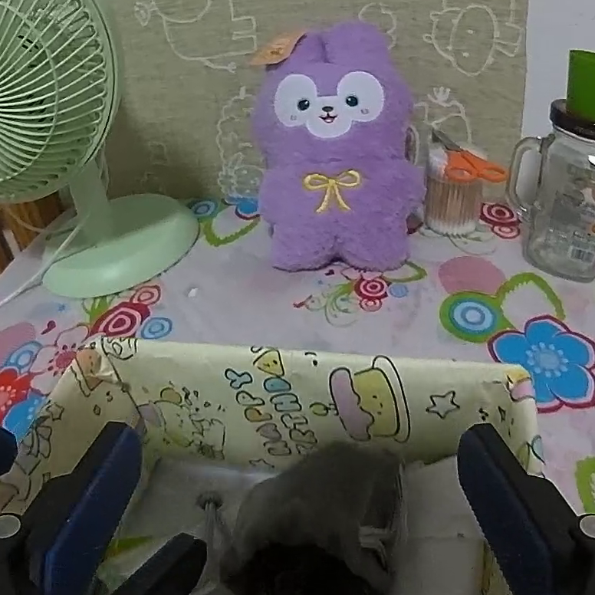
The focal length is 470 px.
> Standing equally far from each, which of the purple plush or the dark grey drawstring pouch would call for the longer focal length to fill the shot?
A: the dark grey drawstring pouch B: the purple plush
A: the dark grey drawstring pouch
> Which has less clearance from the photo's bottom edge, the purple plush or the dark grey drawstring pouch?
A: the purple plush B: the dark grey drawstring pouch
B: the dark grey drawstring pouch
> If the camera faces along -z, as in OpenGL, which would have the larger z coordinate, the purple plush or the dark grey drawstring pouch?
A: the purple plush B: the dark grey drawstring pouch
B: the dark grey drawstring pouch
> Claim one says the purple plush is the smaller object; claim two says the dark grey drawstring pouch is the smaller object. Which is right, claim two or claim one?
A: claim two B: claim one
A: claim two
> If a level laser beam moves downward across the image from its top, which of the dark grey drawstring pouch or the purple plush does it cross first?
A: the purple plush B: the dark grey drawstring pouch
A: the purple plush
